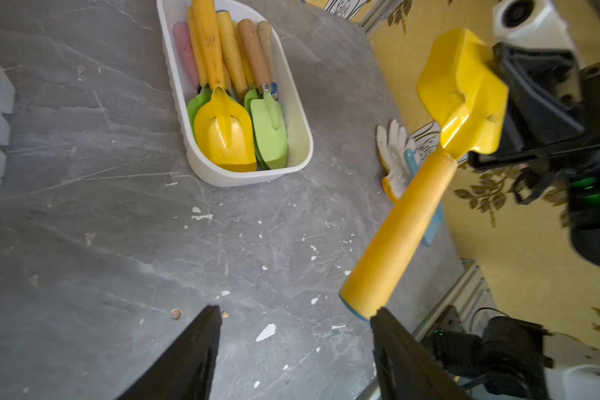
From the fingertips, how far forward (along the gripper axis) is the white box at column 233, row 178 in centimetres? Digits only.
=> 15.4
Is the white box at column 233, row 178 left or right of the robot hand?
=> left
